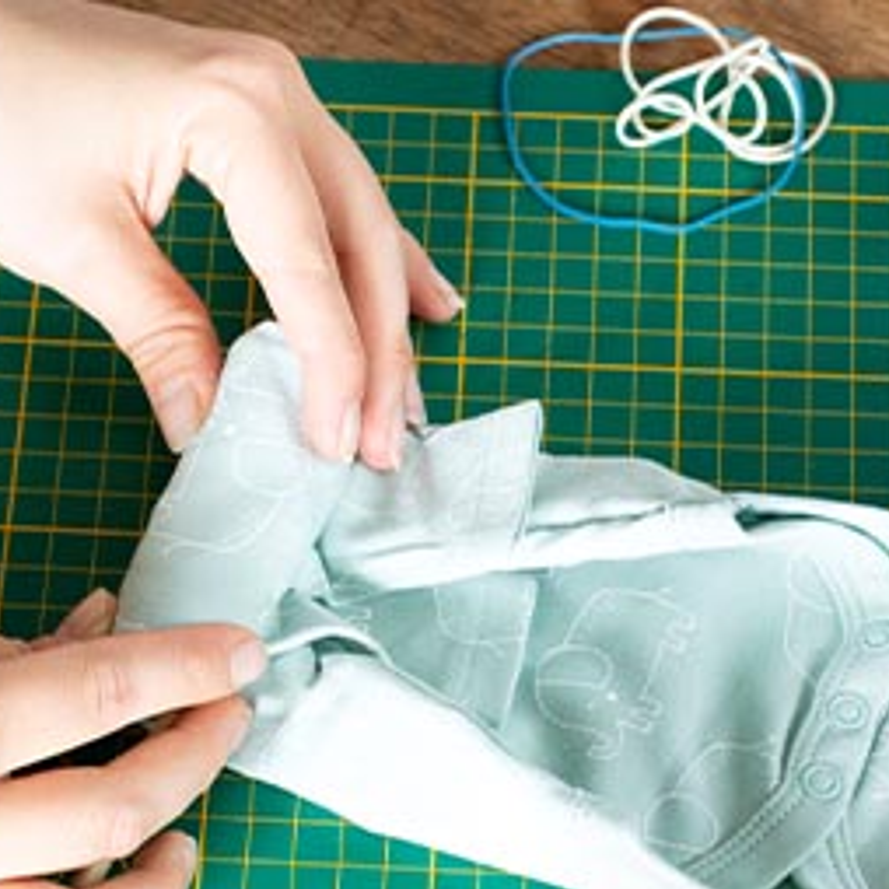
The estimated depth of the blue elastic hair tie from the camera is 25.3 inches.
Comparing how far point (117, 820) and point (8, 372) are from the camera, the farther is point (8, 372).
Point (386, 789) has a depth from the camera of 22.8 inches.
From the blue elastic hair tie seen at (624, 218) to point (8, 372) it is 5.9 inches.
